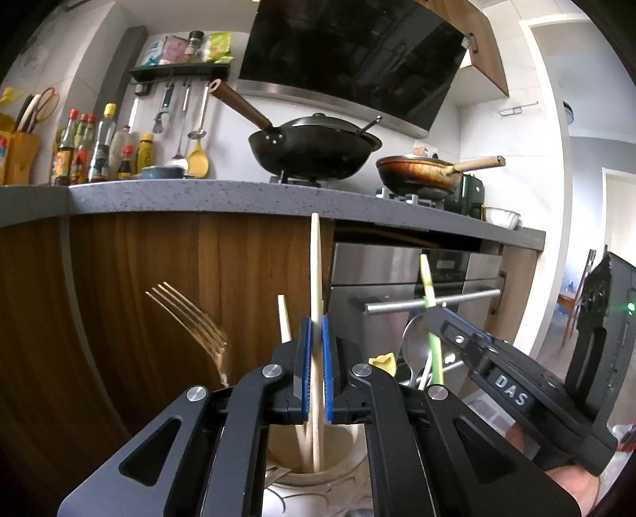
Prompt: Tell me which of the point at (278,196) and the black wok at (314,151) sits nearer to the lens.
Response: the point at (278,196)

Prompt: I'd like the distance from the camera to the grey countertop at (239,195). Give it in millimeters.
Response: roughly 309 mm

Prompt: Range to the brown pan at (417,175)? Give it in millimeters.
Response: roughly 680 mm

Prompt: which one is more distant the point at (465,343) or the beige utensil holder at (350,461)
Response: the point at (465,343)

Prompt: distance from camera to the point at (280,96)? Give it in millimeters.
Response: roughly 778 mm

